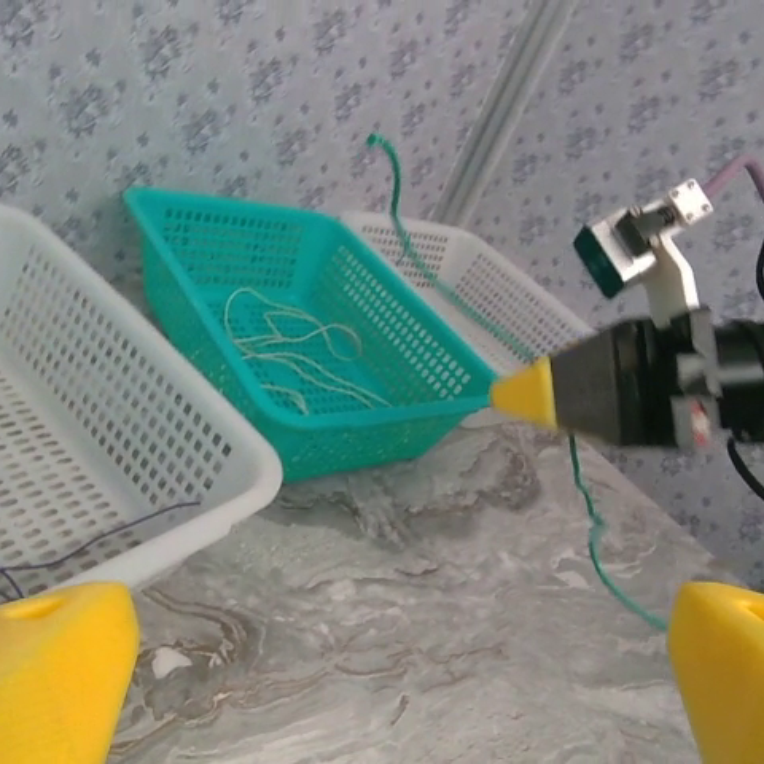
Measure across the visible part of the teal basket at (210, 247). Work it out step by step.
Actual size ≈ 34.9 cm
Edge pixels: (197, 196), (415, 456)
Size in the image = √((415 - 197)² + (456 - 196)²) = 339 px
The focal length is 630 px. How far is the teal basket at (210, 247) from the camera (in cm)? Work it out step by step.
Distance = focal length × actual size / size in the image = 630 × 34.9 / 339 = 64.9 cm
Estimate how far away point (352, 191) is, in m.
0.827
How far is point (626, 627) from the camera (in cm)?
54.6
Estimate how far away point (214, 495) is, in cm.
39.1
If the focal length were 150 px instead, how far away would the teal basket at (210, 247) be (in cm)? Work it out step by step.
Distance = focal length × actual size / size in the image = 150 × 34.9 / 339 = 15.4 cm
